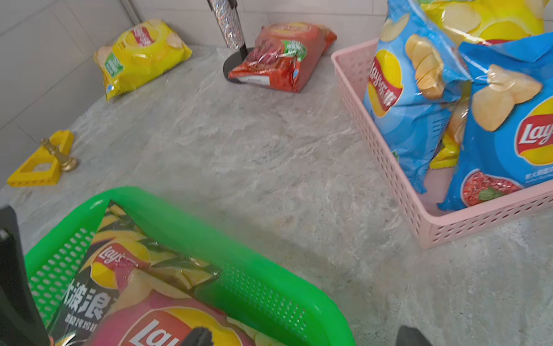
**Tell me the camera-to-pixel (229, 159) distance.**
It's about 53.5 cm away.

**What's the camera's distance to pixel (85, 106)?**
Estimated at 80.7 cm.

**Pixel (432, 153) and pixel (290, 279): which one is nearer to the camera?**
Looks like pixel (290, 279).

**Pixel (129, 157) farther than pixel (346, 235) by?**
The gap is 20.4 cm.

